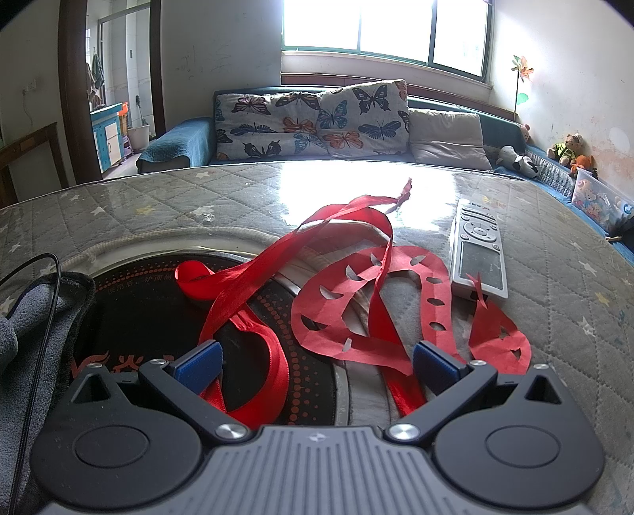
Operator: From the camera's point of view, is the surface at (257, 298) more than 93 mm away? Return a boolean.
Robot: true
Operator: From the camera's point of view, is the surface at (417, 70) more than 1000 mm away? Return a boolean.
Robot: true
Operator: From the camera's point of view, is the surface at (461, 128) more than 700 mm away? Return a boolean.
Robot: true
